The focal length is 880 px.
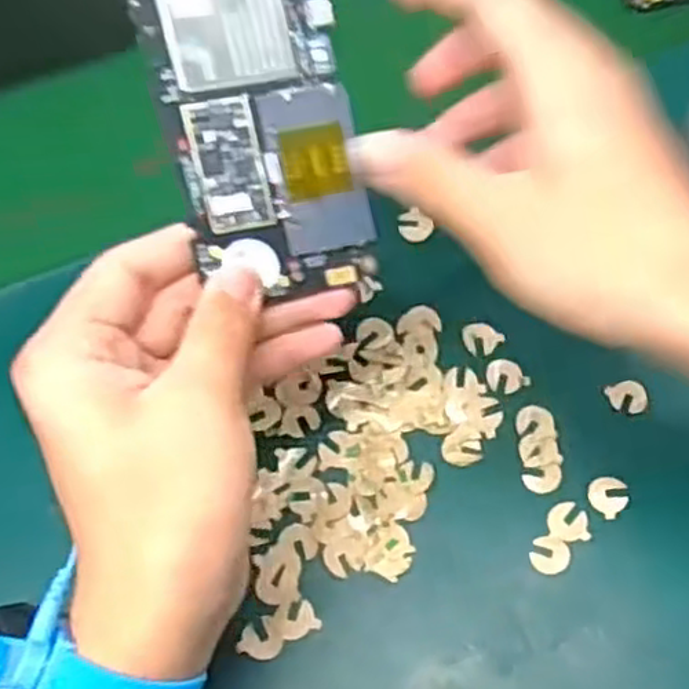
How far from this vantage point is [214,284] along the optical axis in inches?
13.32

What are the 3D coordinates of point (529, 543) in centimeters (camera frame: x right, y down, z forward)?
(8.2, 8.9, 37.6)

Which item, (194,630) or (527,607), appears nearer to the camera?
(194,630)

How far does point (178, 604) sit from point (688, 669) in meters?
0.212

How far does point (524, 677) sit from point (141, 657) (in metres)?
0.160

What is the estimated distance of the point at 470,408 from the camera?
0.410 meters

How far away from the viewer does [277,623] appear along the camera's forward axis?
14.69 inches

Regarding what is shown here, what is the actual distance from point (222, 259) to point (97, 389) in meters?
0.073

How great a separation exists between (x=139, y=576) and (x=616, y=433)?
225 millimetres

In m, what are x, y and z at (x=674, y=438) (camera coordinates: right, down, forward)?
(0.154, 0.044, 0.390)

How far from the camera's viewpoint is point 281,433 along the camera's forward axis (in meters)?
0.414

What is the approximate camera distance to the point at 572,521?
37.9 cm

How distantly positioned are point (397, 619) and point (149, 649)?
0.122 metres

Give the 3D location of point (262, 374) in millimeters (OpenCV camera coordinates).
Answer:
(-30, 13, 356)

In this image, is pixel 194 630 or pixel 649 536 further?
pixel 649 536

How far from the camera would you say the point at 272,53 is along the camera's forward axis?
33.8cm

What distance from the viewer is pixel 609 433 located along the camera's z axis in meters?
0.398

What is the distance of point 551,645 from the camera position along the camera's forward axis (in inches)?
13.94

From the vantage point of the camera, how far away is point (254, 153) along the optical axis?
342 millimetres

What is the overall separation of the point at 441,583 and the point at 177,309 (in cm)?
15.7
